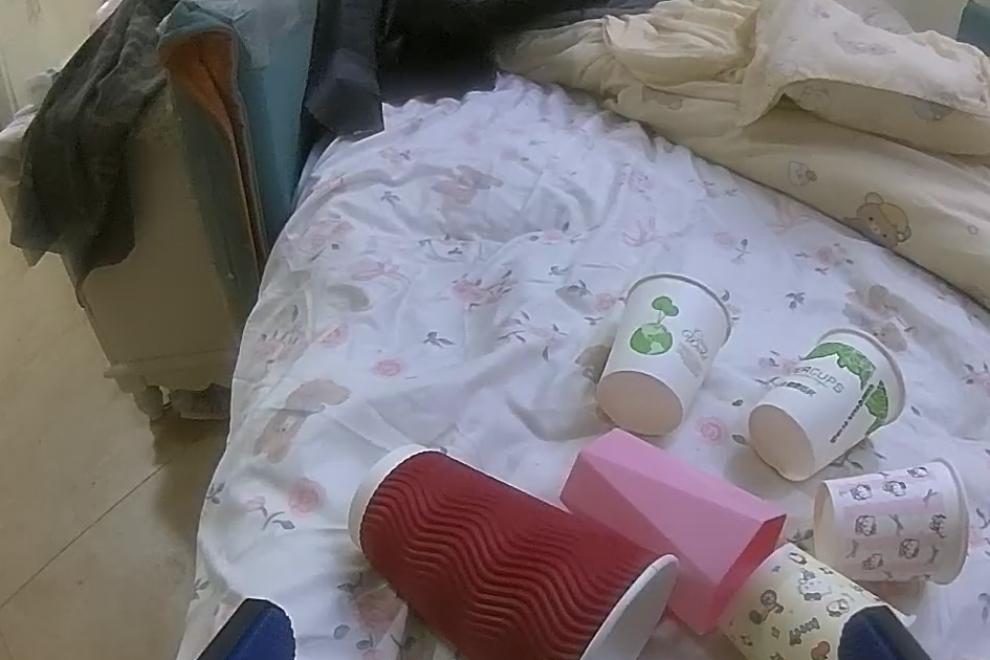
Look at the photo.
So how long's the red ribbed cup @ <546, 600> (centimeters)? 13.9 centimeters or so.
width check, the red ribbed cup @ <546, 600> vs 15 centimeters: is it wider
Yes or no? no
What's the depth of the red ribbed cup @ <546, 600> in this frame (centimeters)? I'd say 22.2 centimeters.
